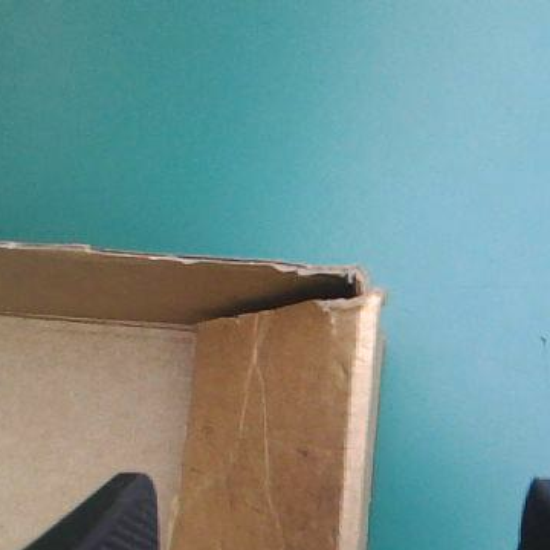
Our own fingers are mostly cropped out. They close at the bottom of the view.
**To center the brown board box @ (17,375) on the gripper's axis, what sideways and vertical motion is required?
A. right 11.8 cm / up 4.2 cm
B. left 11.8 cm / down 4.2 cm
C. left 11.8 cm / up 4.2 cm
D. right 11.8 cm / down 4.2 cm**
B

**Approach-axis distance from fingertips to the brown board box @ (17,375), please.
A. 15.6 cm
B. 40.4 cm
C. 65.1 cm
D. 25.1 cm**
A

